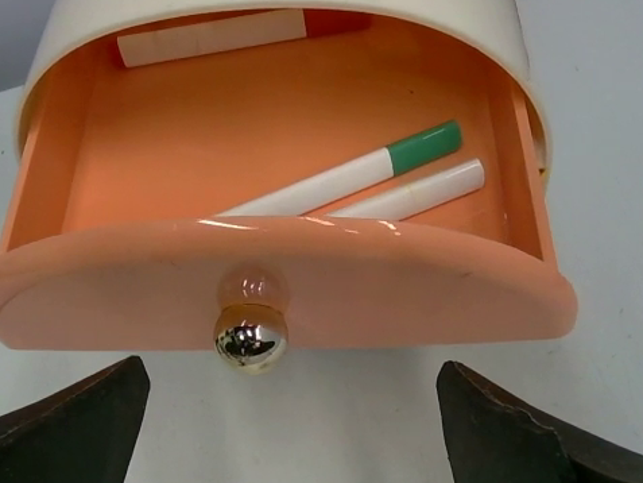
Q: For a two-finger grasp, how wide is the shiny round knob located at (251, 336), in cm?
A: around 2.1 cm
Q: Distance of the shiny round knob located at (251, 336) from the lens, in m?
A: around 0.155 m
